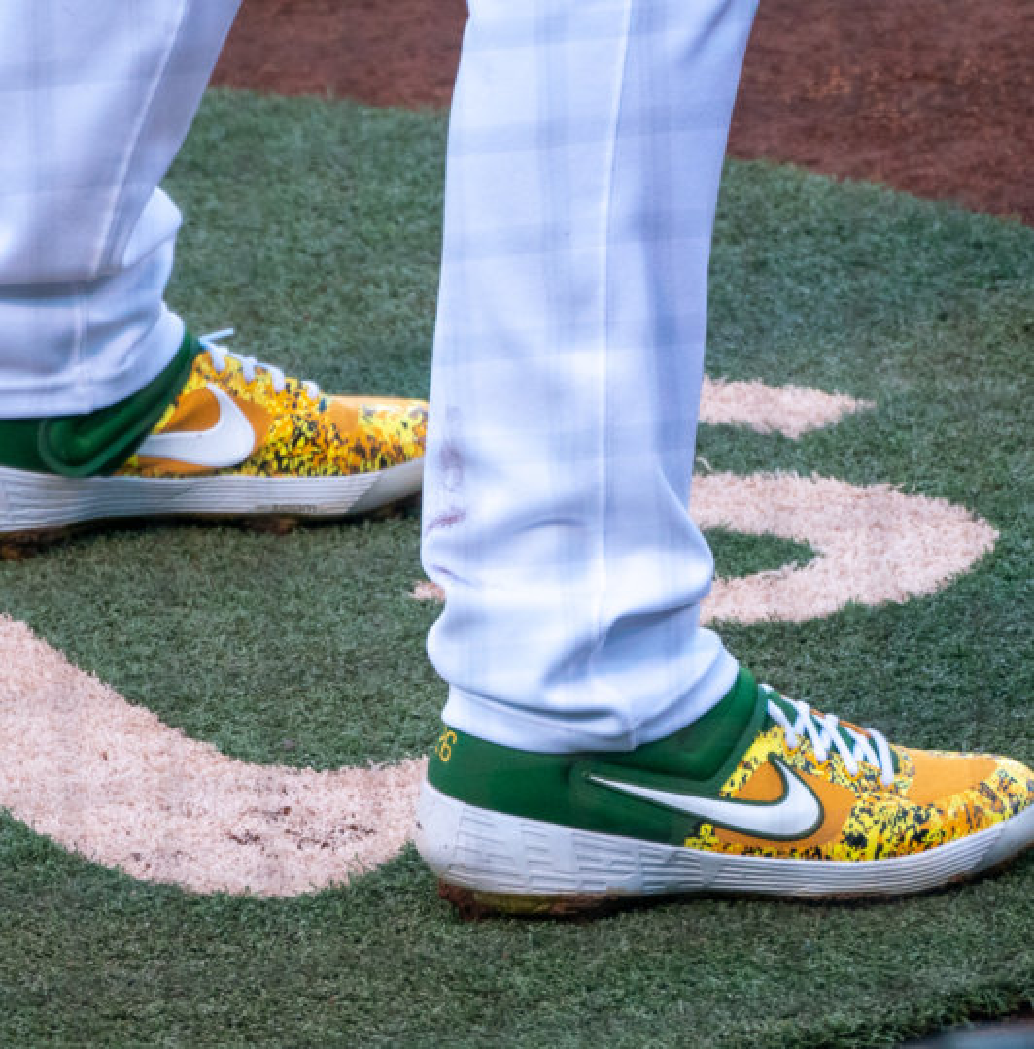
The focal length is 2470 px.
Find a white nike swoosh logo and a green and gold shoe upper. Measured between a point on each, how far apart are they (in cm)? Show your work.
White nike swoosh logo: pixel (741, 814), depth ≈ 122.9 cm
Green and gold shoe upper: pixel (749, 783), depth ≈ 123.1 cm
Difference in the image plane ≈ 1.6 cm
Depth difference = 123.1 - 122.9 = 0.2 cm
Total distance = √(difference in the image plane² + depth difference²) = √(1.6² + 0.2²) = 1.6 cm
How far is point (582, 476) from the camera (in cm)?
115.2
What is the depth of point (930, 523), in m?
1.64
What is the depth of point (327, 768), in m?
1.38
